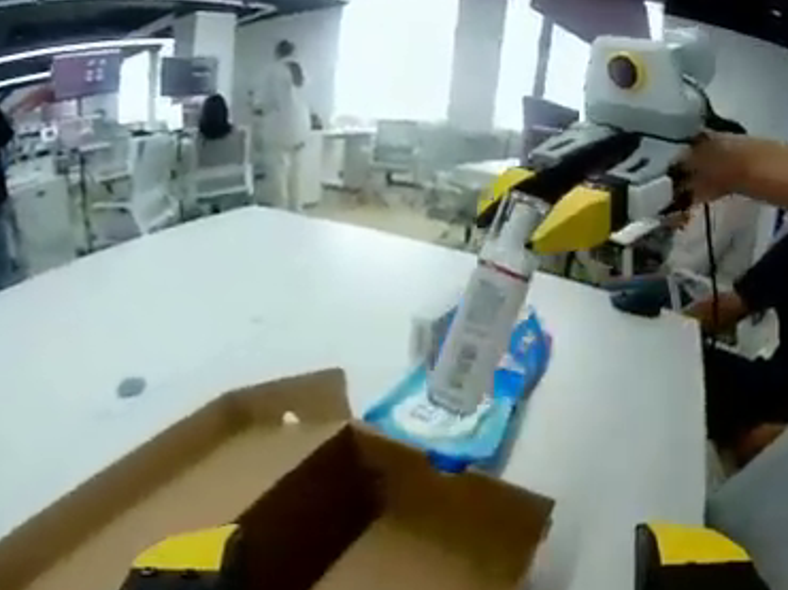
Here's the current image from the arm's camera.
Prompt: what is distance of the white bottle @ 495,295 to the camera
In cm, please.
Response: 21.9

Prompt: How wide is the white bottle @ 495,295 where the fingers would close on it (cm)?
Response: 2.9

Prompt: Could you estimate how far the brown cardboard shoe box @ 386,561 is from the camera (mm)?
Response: 303

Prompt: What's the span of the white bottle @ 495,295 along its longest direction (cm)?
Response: 11.6

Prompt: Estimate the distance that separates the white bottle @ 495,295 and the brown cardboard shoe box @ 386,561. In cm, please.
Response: 21.7

